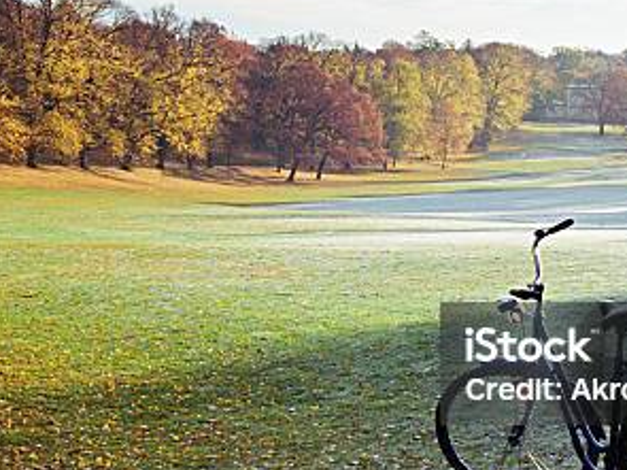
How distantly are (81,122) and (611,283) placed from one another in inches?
2343

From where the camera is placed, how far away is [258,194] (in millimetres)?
74511

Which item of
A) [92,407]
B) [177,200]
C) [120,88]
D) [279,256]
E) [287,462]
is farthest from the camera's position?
[120,88]

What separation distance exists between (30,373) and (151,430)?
2960 mm

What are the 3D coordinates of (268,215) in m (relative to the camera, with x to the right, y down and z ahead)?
(-1.84, -0.79, 47.70)

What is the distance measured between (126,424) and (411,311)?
6200 mm

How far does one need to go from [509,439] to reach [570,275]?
1377 cm

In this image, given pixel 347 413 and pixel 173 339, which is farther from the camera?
pixel 173 339

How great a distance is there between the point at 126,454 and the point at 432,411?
3.27 m

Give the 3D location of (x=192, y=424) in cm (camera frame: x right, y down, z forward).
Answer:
(-131, 205, 1255)

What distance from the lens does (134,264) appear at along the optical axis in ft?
80.6

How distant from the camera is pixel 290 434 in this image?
11.9 meters

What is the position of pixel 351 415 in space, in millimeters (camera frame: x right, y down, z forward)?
(412, 1943, 12429)

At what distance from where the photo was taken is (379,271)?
22.9 meters

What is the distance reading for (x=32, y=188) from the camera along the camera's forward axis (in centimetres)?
6383

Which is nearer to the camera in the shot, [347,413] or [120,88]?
[347,413]

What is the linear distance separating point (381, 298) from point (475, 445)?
11.4m

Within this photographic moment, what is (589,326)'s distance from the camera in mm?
6691

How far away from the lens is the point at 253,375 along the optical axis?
14258mm

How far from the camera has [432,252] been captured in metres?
26.4

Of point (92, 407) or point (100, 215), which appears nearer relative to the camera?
point (92, 407)

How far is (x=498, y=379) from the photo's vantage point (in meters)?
7.25

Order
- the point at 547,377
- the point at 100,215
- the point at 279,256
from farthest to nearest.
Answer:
the point at 100,215 → the point at 279,256 → the point at 547,377
